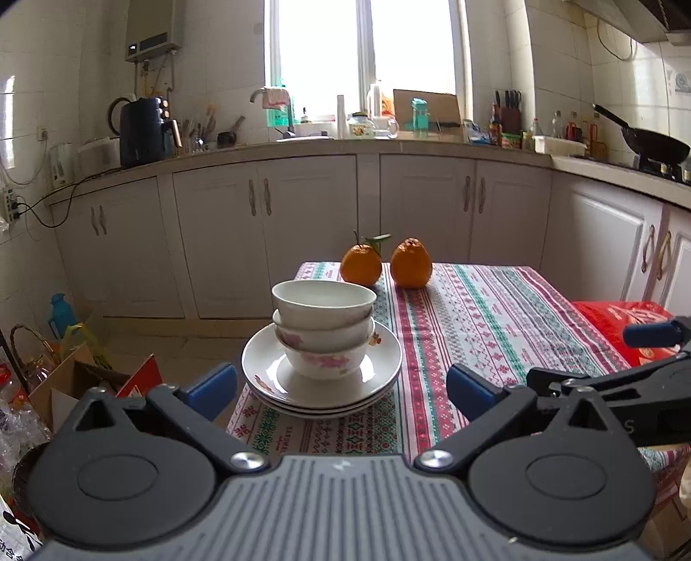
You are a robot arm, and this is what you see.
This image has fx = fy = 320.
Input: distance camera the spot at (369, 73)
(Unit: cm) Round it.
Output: Roughly 145 cm.
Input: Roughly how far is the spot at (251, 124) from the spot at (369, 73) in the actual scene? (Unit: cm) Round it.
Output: Close to 69 cm.
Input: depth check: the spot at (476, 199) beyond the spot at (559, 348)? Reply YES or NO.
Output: YES
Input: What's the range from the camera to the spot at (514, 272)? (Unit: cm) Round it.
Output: I'd say 68 cm.
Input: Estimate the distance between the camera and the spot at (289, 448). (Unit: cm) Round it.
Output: It's roughly 29 cm from the lens.
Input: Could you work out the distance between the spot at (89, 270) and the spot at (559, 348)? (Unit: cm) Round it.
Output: Looks like 190 cm.
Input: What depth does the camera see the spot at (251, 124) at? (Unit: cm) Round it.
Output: 148 cm.
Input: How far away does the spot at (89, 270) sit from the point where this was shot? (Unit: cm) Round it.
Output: The spot at (89, 270) sits about 130 cm away.
